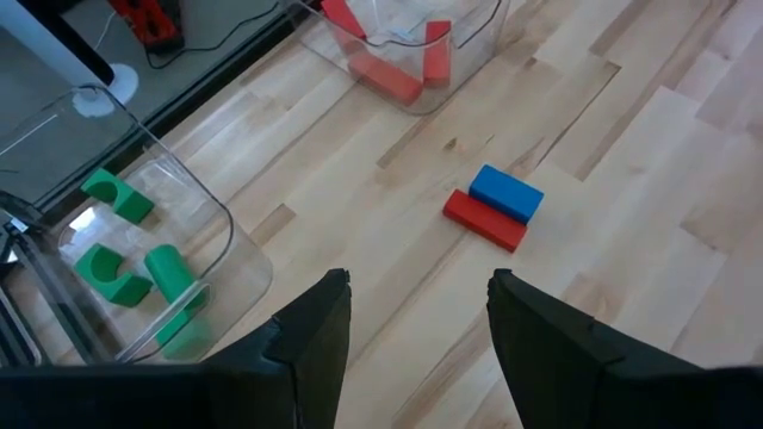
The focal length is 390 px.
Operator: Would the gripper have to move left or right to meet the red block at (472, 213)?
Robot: Right.
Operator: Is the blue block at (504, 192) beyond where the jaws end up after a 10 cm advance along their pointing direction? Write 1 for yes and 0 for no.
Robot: 1
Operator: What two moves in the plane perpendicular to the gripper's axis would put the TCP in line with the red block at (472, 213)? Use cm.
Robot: 7.0 cm right / 6.3 cm down.
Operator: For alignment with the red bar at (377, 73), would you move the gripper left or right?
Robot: Left.
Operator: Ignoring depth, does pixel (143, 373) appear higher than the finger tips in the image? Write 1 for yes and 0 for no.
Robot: 0.
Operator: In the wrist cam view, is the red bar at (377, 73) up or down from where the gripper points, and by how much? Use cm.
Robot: 6.1 cm up.
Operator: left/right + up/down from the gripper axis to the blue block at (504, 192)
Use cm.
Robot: 9.7 cm right / 4.1 cm down.
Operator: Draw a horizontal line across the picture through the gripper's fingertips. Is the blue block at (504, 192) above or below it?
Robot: Above.
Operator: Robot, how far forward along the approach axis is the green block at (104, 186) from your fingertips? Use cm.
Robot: Approximately 29.6 cm.
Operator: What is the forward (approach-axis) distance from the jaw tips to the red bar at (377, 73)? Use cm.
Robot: Approximately 37.0 cm.
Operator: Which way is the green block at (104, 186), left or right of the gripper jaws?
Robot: Left.
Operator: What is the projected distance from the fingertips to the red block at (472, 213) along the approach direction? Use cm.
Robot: Approximately 24.0 cm.
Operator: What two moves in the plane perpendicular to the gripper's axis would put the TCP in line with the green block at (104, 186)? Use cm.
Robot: 31.0 cm left / 5.2 cm down.
